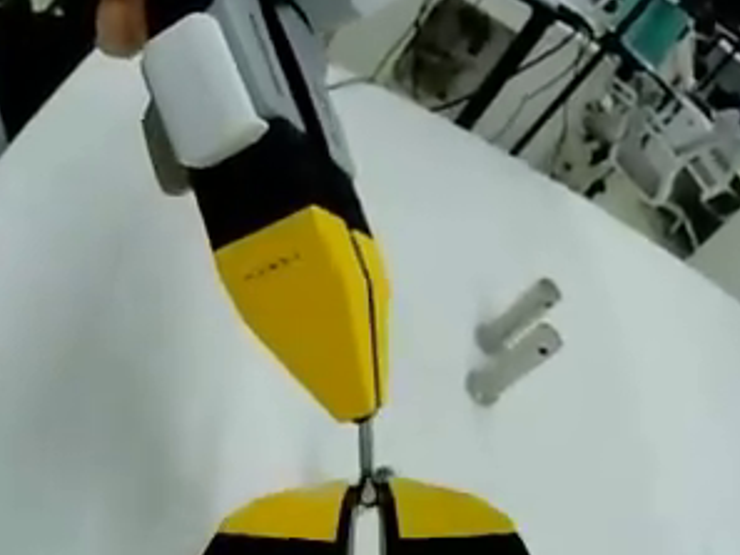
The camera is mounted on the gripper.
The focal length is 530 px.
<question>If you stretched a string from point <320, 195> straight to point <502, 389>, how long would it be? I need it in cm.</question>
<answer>23.9 cm</answer>
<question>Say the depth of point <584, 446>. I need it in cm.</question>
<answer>35.0 cm</answer>
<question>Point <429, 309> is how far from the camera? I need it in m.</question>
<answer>0.354 m</answer>
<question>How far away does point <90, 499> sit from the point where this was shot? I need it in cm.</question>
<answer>17.6 cm</answer>
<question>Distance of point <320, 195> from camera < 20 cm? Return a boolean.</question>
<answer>true</answer>
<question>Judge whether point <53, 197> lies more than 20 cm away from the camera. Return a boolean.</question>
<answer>true</answer>
